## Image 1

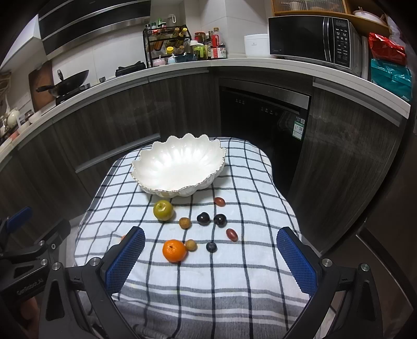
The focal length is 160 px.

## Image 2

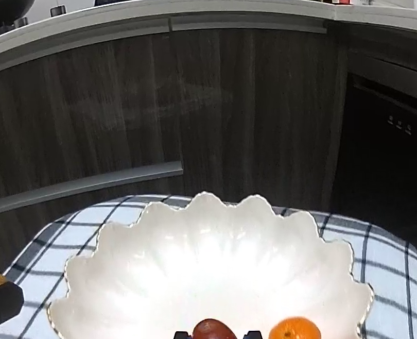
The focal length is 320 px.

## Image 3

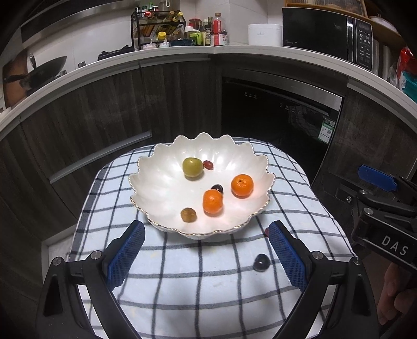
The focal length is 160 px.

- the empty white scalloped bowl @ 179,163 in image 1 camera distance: 53 cm
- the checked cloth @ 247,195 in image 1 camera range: 40 cm
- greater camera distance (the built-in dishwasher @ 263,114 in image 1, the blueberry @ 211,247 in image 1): The built-in dishwasher
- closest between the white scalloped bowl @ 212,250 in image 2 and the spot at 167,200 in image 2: The white scalloped bowl @ 212,250 in image 2
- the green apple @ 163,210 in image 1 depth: 34 cm
